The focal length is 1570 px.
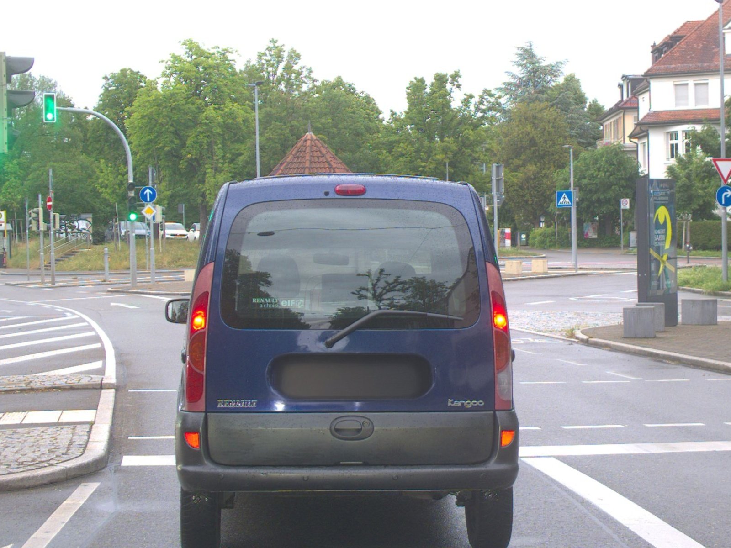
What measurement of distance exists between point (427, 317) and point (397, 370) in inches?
12.1

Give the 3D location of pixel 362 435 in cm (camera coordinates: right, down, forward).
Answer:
(-1, 71, 696)

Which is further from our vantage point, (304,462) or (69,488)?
(69,488)

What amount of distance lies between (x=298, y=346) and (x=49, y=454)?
4.15m

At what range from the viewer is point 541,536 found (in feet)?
26.9

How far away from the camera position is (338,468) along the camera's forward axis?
7.00m

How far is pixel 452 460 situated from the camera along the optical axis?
7.07 meters

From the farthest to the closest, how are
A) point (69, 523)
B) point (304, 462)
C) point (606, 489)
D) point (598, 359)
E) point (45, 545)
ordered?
point (598, 359)
point (606, 489)
point (69, 523)
point (45, 545)
point (304, 462)

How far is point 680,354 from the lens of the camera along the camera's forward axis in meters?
19.9

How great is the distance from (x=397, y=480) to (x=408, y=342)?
2.06ft

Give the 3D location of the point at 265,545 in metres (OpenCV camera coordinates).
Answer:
(-0.46, 1.24, 7.20)

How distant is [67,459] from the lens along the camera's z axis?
34.0 ft

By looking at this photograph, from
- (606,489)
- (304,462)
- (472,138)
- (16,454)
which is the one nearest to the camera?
(304,462)

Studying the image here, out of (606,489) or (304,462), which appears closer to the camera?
(304,462)

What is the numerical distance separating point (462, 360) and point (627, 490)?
3.05 m

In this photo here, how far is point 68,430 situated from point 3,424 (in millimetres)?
1569

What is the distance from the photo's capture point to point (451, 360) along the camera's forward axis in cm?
707

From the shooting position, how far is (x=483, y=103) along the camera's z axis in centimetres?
7890

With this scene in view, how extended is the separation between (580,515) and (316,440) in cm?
230

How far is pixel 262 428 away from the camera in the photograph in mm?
6996

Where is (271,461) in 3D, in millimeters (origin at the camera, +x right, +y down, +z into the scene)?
(-420, 832, 6986)

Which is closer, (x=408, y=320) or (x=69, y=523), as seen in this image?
(x=408, y=320)

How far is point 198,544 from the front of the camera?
7130mm
